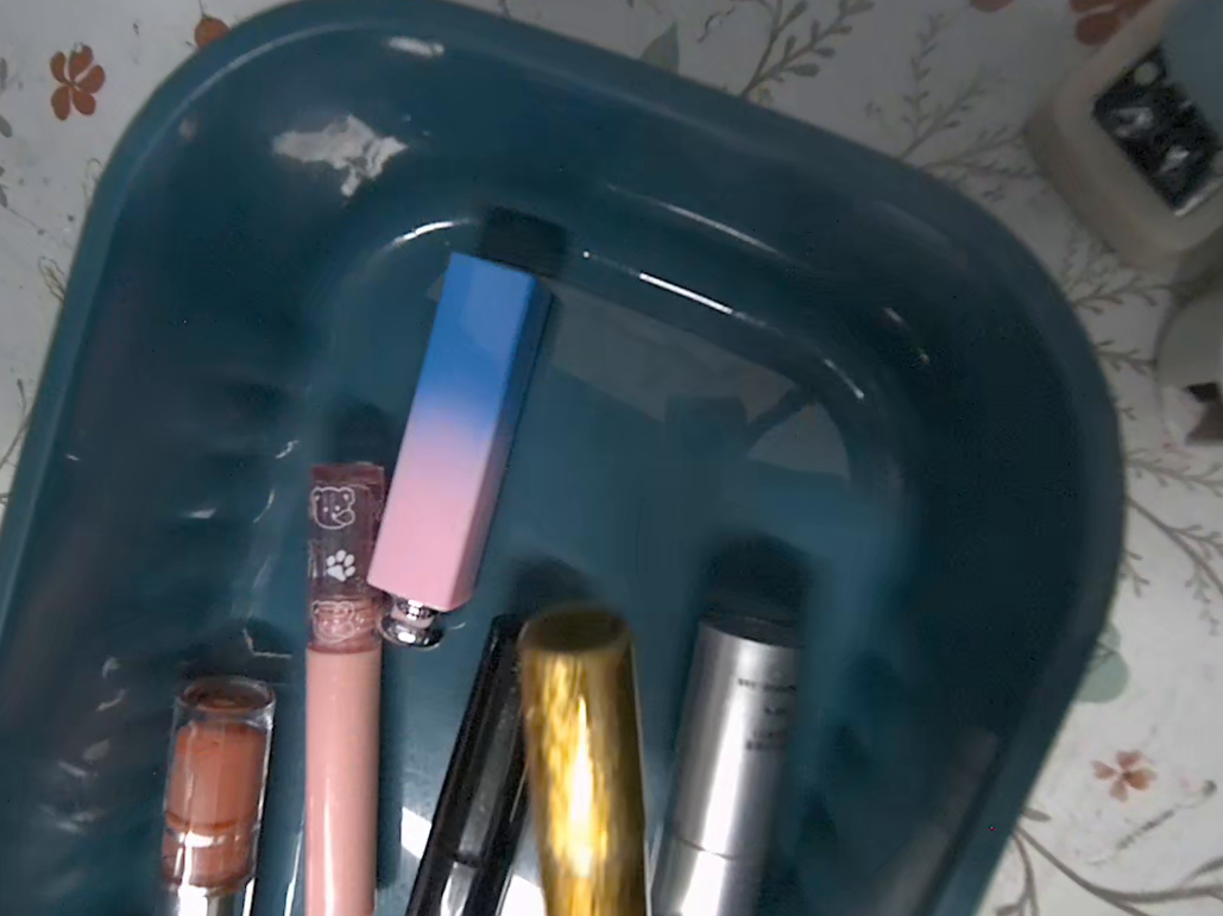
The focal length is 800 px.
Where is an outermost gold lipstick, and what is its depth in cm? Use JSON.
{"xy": [586, 831], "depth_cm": 14.6}
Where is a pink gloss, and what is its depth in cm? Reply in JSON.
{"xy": [348, 484], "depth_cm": 17.9}
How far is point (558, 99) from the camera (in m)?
0.122
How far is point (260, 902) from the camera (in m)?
0.208
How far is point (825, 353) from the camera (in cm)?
16.8
